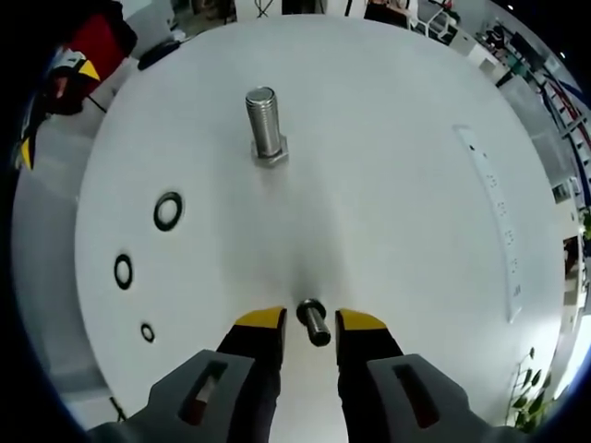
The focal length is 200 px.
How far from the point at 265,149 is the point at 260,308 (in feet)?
0.383

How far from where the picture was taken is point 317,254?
0.141 metres

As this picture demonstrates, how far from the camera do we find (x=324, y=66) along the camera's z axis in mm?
195

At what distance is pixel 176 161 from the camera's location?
0.155 metres

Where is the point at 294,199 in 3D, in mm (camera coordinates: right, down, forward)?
(-6, -20, 150)

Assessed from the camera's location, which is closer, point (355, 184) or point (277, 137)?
point (277, 137)

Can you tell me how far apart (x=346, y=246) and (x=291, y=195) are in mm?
58

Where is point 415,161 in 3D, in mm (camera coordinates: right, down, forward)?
(112, -63, 165)

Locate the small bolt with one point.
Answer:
(313, 324)

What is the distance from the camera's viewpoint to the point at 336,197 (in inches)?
5.96

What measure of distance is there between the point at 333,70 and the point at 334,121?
0.103 meters

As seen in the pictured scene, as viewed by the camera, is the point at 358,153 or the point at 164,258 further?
the point at 358,153

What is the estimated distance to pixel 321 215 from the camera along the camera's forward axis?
0.148 meters

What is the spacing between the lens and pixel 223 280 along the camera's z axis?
0.134m

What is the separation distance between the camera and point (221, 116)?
16.8cm

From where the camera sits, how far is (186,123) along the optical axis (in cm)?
16.6

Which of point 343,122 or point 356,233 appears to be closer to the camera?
point 356,233

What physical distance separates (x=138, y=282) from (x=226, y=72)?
270 mm
